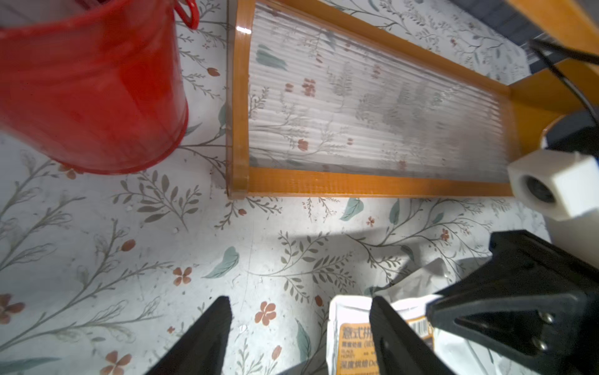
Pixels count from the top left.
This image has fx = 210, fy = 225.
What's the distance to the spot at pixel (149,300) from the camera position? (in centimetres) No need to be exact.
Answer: Approx. 14 centimeters.
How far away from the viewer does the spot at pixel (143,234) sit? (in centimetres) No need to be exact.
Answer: Approx. 14 centimeters.
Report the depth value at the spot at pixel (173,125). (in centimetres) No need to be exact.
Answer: Approx. 14 centimeters.
